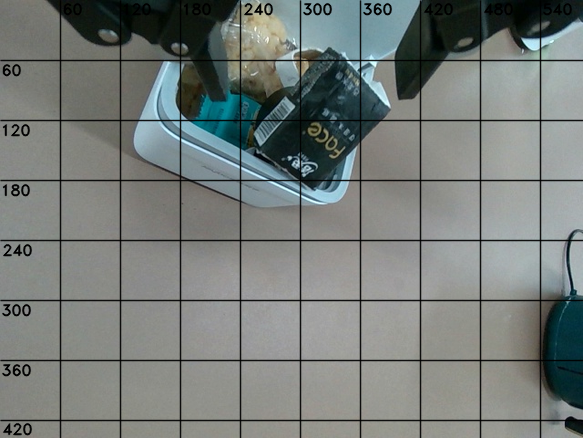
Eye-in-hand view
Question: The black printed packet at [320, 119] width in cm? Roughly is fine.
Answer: 7 centimeters

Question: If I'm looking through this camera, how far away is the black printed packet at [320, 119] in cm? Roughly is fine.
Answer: 20 centimeters

